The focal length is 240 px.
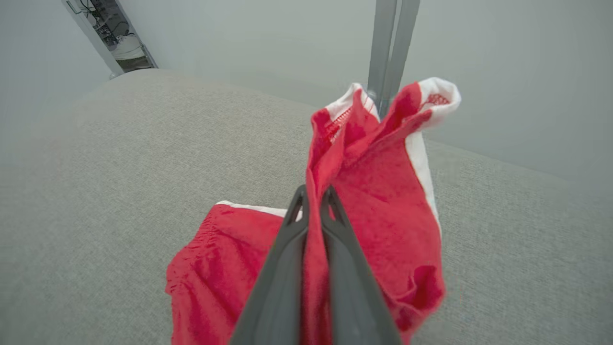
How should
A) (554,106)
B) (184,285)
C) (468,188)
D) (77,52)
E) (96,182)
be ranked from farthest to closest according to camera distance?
(77,52) > (554,106) > (96,182) > (468,188) > (184,285)

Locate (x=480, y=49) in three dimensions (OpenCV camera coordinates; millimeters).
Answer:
(316, -222, 415)

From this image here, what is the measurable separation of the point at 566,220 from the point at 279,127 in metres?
0.340

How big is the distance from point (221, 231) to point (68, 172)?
29.9 cm

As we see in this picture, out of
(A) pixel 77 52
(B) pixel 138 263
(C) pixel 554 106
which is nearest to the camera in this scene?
(B) pixel 138 263

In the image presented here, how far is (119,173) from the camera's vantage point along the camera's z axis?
0.300m

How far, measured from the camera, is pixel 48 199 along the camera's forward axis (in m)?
0.289

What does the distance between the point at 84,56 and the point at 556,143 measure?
1272 mm

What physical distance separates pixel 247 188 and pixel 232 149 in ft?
0.236

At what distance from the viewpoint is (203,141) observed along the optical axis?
1.062ft

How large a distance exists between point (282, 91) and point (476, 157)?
1.958 ft

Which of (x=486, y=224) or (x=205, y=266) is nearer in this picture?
(x=205, y=266)

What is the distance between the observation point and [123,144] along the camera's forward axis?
1.105 ft

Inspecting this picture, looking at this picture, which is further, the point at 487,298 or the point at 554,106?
the point at 554,106

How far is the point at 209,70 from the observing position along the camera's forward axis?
87.8cm

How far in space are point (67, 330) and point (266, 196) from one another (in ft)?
0.700

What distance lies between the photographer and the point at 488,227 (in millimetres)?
222

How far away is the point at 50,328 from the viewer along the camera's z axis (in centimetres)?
19.8

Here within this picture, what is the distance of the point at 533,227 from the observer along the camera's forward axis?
0.219 meters

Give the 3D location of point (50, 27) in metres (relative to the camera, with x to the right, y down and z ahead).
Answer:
(-0.723, -0.410, 0.617)

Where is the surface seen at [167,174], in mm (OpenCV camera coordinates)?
(-172, 3, 291)

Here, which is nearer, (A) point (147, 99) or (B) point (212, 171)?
(B) point (212, 171)

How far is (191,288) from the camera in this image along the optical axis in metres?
0.164
